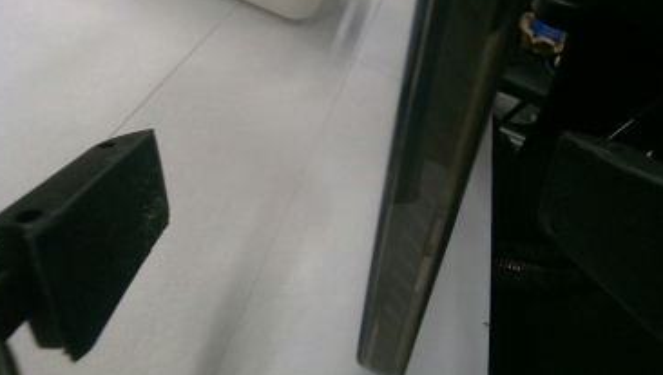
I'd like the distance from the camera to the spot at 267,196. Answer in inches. 7.6 inches.
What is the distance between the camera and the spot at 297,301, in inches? 6.6 inches, roughly.
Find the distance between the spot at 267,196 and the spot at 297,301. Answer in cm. Roughly 5.3 centimeters.
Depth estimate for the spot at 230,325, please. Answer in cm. Approximately 15.5 centimeters.
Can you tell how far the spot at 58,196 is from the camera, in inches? The depth is 2.4 inches.
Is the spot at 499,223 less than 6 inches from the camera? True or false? False
